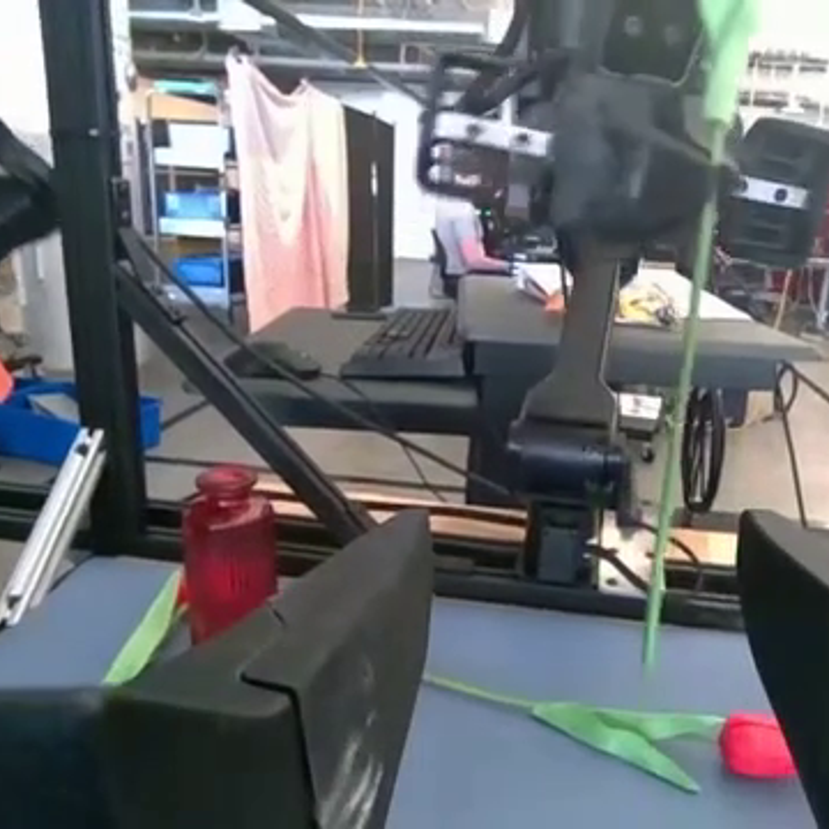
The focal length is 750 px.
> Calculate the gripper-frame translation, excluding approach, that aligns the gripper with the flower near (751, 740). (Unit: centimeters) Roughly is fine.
12 cm right, 26 cm down.
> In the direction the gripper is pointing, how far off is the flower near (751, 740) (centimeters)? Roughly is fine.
~23 cm.
